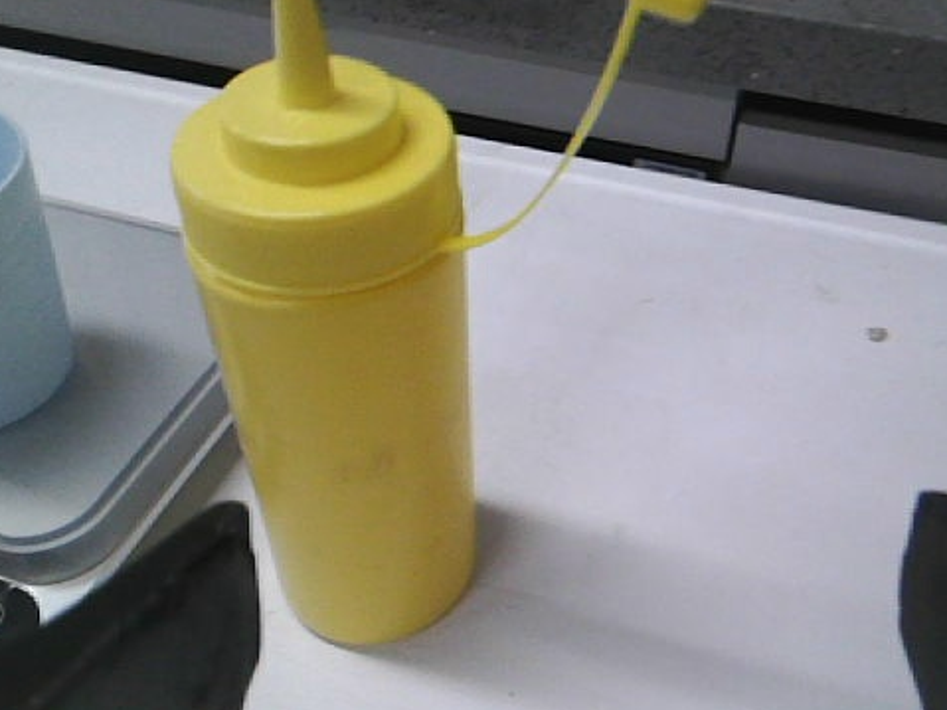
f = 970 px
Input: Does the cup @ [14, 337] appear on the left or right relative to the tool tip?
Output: Left
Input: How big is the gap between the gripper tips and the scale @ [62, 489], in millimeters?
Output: 240 mm
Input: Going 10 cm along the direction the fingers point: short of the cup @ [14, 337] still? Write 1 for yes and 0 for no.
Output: 1
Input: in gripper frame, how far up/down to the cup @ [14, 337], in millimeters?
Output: Down 40 mm
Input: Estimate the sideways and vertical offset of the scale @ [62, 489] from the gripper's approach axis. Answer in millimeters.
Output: Left 160 mm, then down 85 mm
